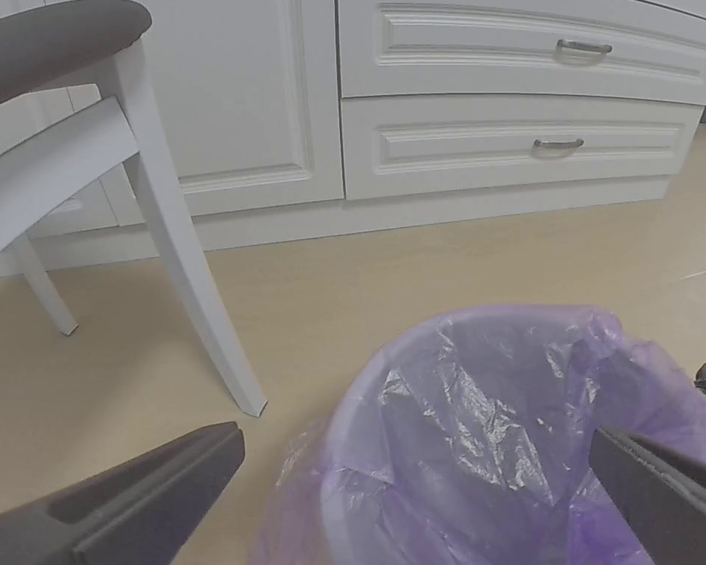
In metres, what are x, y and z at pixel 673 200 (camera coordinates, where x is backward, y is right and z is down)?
(-0.760, 0.815, -0.195)

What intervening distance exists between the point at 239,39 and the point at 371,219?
0.376 m

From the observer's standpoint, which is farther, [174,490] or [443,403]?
[443,403]

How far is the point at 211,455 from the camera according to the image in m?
0.088

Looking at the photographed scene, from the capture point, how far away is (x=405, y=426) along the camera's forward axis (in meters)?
0.233

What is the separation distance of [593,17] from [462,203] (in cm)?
40.5

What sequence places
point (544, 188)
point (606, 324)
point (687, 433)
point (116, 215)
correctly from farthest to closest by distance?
point (544, 188) → point (116, 215) → point (606, 324) → point (687, 433)

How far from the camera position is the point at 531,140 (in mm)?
610

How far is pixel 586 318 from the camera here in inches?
9.52

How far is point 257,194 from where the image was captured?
627 millimetres

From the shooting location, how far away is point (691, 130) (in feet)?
2.013

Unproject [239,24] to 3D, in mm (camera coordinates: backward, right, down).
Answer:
(-438, -161, -334)

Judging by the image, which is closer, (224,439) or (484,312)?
(224,439)

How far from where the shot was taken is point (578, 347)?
0.790ft

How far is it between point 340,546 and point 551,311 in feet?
0.664

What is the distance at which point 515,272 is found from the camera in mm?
621

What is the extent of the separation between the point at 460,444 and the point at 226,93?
522 mm

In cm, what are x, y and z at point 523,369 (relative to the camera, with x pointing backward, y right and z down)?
(-25.1, 11.8, 6.3)

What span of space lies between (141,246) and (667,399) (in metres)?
0.777

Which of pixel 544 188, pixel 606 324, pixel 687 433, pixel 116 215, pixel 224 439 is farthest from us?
pixel 544 188

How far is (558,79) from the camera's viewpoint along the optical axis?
52.2cm

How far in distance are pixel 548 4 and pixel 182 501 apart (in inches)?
26.21

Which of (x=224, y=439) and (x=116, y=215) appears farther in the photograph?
(x=116, y=215)
